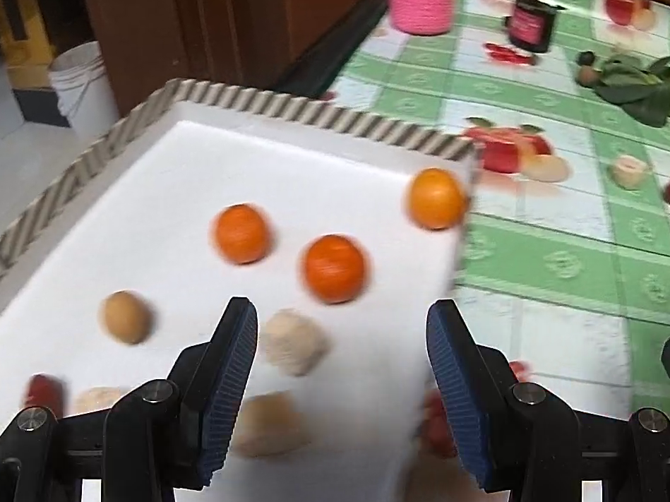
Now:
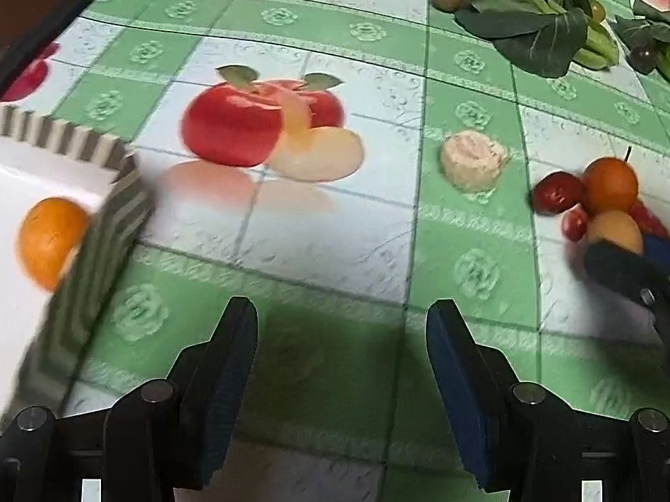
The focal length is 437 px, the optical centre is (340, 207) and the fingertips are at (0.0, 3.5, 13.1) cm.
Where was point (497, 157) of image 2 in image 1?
[642, 168]
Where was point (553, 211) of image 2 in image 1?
out of view
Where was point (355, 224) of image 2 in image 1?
[576, 203]
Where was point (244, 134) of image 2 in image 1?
[501, 156]
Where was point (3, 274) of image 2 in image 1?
[377, 223]
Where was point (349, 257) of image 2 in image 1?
[579, 219]
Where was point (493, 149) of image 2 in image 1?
[639, 164]
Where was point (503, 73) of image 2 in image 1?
[630, 125]
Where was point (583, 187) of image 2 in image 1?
out of view
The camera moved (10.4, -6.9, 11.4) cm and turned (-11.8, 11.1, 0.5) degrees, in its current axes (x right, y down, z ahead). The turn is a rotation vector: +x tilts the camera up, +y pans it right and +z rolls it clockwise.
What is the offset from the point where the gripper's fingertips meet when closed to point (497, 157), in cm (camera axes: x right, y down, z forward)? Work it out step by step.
In image 1: (642, 168)
Lens distortion: too large to triangulate
Estimated depth ≈ 18.8 cm
Right of the camera ≈ 7.1 cm
Down from the camera ≈ -2.3 cm
Offset = (right, down, depth) − fingertips = (7.1, -2.3, 18.8) − (0.0, 3.5, 13.1) = (7.1, -5.8, 5.7) cm
If I closed now, would that point be between the fingertips? no
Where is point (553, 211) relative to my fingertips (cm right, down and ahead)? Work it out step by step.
In image 1: out of view, so can't triangulate
Estimated depth ≈ 18.7 cm
Right of the camera ≈ 10.0 cm
Down from the camera ≈ 0.2 cm
Offset = (right, down, depth) − fingertips = (10.0, 0.2, 18.7) − (0.0, 3.5, 13.1) = (10.0, -3.3, 5.6) cm
If I closed now, would that point be between the fingertips? no
